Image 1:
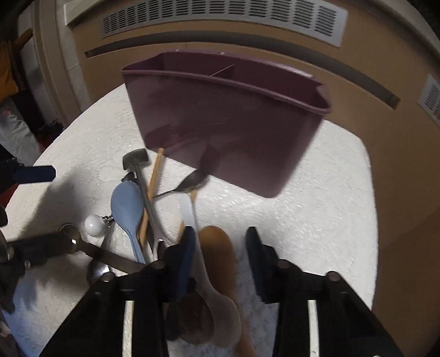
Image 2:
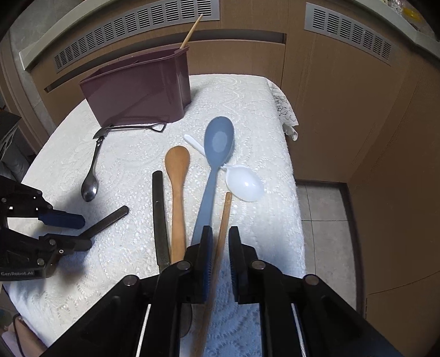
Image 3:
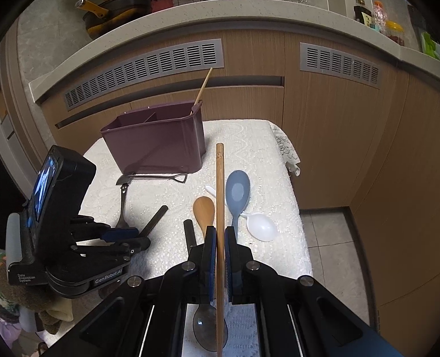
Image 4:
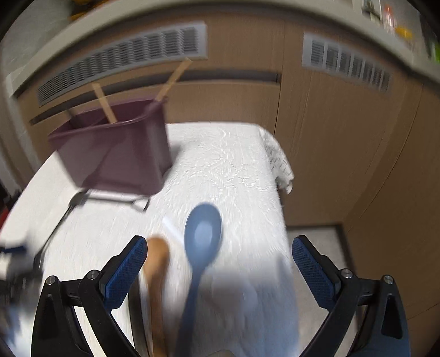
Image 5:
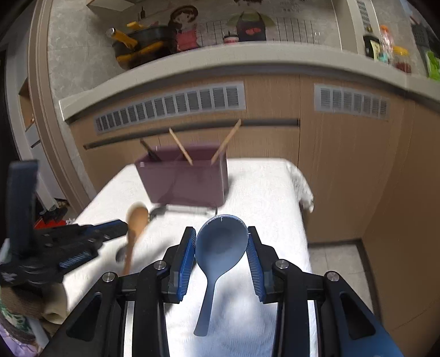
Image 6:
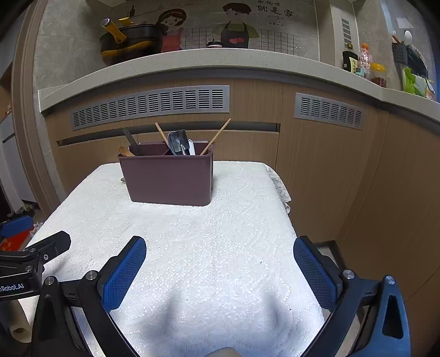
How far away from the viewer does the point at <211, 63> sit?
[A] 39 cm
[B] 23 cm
A
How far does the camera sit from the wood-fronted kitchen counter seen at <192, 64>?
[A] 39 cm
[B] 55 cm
A
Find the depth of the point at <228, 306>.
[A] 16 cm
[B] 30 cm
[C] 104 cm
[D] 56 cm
A
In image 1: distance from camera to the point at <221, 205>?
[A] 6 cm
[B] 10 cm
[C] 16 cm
C
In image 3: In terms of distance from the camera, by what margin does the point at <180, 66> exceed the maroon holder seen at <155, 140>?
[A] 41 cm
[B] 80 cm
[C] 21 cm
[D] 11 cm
D
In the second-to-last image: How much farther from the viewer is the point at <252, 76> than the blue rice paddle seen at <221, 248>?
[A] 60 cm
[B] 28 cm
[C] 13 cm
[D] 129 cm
B
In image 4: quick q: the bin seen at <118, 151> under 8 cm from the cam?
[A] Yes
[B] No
B
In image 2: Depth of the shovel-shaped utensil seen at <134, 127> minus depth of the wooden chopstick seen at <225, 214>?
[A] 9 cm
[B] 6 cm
A
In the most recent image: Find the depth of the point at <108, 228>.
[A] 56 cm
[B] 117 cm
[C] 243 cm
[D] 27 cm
D
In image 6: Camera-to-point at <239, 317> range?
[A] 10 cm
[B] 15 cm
B
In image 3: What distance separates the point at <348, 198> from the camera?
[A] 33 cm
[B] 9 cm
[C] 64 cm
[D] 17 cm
C
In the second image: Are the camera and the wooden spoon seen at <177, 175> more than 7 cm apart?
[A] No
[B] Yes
B
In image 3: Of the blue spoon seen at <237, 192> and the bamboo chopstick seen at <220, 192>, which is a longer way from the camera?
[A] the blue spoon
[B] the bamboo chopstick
A
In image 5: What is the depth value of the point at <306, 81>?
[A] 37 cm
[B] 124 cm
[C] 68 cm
A
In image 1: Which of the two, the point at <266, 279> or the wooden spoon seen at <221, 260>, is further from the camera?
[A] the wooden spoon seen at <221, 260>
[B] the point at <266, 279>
A
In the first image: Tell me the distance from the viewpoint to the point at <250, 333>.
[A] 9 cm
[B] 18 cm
A
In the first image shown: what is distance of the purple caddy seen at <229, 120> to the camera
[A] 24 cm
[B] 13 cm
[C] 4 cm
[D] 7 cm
B
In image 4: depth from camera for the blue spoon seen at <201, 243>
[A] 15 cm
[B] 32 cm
A
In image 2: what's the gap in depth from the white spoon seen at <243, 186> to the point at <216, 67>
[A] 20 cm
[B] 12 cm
A
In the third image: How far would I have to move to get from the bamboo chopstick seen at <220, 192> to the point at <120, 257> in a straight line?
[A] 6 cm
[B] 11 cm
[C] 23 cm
B
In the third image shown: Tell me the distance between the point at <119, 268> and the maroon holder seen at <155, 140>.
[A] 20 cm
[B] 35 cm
A
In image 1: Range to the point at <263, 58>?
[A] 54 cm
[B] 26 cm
B
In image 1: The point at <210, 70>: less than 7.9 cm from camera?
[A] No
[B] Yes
A
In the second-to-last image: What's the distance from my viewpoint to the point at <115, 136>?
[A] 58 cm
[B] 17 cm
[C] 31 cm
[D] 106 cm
A
